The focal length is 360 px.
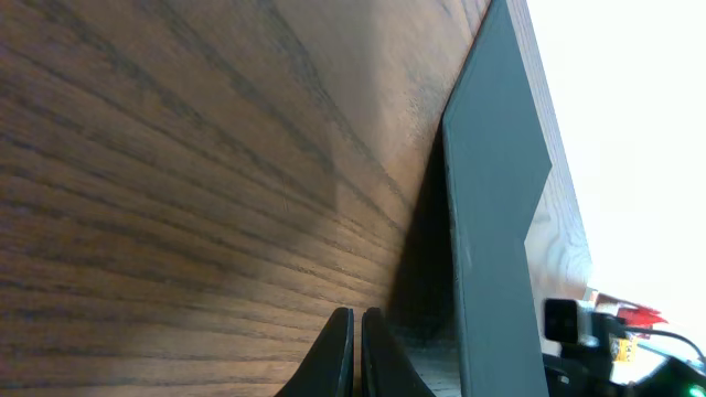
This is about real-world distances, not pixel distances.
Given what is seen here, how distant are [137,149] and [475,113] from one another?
0.16m

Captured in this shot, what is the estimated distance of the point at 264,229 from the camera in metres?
0.11

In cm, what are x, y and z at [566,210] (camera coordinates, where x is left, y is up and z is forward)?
(-26.4, -1.4, 44.5)

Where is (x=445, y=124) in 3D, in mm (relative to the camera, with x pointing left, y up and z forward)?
(-41, 34, 165)

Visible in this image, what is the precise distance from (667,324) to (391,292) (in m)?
1.28

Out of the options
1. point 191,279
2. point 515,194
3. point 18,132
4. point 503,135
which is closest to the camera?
point 18,132

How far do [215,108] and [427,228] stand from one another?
0.407 ft

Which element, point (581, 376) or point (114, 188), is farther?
point (581, 376)

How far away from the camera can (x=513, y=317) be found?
191 mm

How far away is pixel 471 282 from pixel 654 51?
0.23 m

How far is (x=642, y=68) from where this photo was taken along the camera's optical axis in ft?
0.85

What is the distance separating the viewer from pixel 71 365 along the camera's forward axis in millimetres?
76

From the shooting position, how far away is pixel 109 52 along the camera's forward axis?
6.9cm

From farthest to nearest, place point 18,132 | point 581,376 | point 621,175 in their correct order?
point 621,175 → point 581,376 → point 18,132

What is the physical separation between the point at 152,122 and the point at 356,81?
0.07 metres

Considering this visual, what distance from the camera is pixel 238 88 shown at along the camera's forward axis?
0.296 feet

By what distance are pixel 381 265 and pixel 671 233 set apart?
1.870 feet

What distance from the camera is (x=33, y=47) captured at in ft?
0.20

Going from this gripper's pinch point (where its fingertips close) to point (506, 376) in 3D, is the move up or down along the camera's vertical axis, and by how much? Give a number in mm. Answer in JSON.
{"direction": "down", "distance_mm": 45}

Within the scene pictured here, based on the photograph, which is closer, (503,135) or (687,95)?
(503,135)

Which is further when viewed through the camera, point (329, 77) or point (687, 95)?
point (687, 95)

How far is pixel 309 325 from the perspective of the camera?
5.15 inches

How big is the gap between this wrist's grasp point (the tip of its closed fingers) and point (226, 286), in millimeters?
37

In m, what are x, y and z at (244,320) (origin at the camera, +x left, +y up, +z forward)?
(0.034, -0.037, 0.108)

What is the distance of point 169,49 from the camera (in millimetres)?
76

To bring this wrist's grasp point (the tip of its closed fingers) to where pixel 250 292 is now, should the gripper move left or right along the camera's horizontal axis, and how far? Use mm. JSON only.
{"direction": "left", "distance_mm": 30}

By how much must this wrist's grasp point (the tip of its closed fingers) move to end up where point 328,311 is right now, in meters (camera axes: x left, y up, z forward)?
(0.010, -0.009, 0.042)
